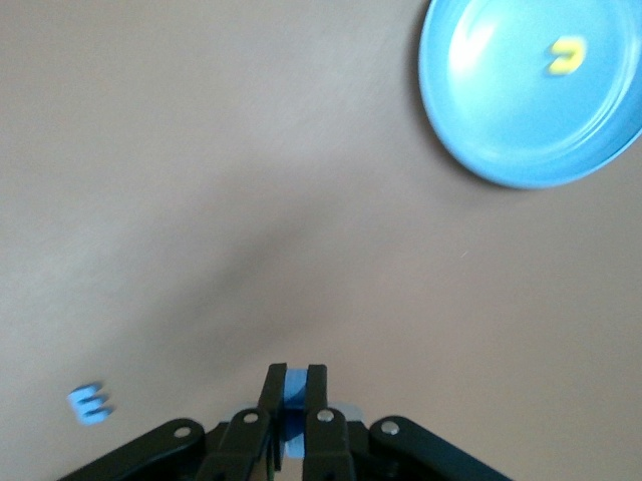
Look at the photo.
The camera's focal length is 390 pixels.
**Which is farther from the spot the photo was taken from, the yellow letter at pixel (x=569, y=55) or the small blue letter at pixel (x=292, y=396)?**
The yellow letter.

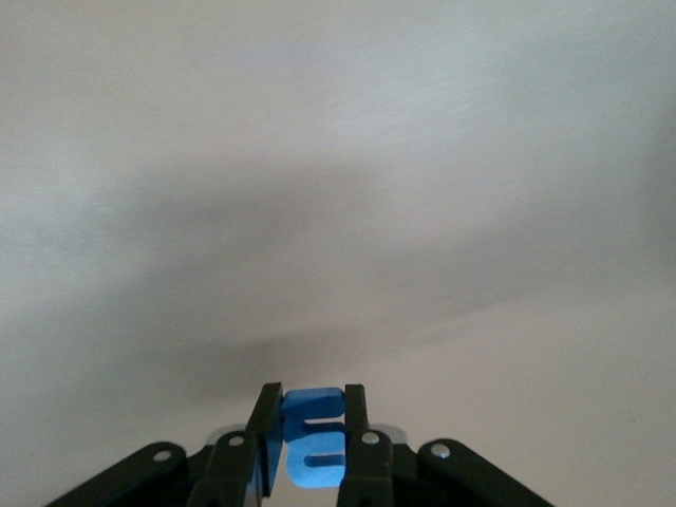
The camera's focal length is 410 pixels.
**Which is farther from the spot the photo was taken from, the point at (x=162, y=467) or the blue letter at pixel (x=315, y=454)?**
The blue letter at pixel (x=315, y=454).

